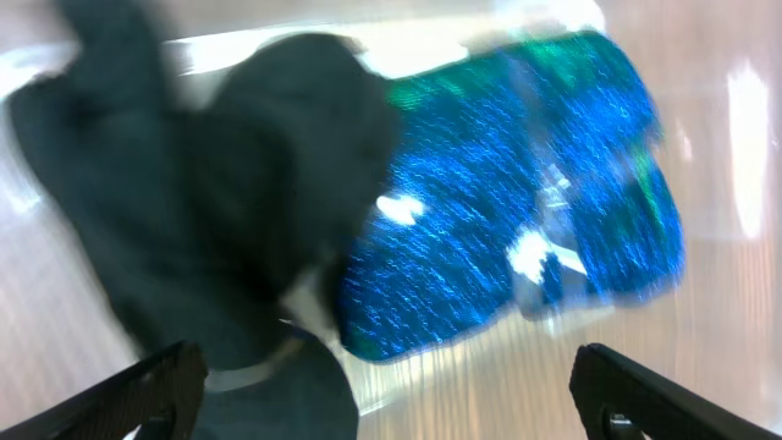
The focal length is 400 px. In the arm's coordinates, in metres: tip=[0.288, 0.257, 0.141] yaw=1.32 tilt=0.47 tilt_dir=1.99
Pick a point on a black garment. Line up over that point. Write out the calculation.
Black garment: at (210, 196)
Where the gripper would land: (295, 243)
Error right in the image ≈ -0.042 m
Error up in the image ≈ 0.032 m
Image right, in the arm's axes = (cos(yaw), sin(yaw)) = (cos(1.32), sin(1.32)) = (0.248, 0.969)
Image up, in the arm's axes = (-sin(yaw), cos(yaw)) = (-0.969, 0.248)
Move = error right × image right + error up × image up = -0.042 × (0.248, 0.969) + 0.032 × (-0.969, 0.248) = (-0.041, -0.033) m
New position = tip + move = (0.288, 0.257) + (-0.041, -0.033) = (0.247, 0.224) m
Length of the move = √((-0.041)² + (-0.033)²) = 0.053 m
Lined up before moving (within 0.02 m)? 0.053 ≥ 0.02, so no
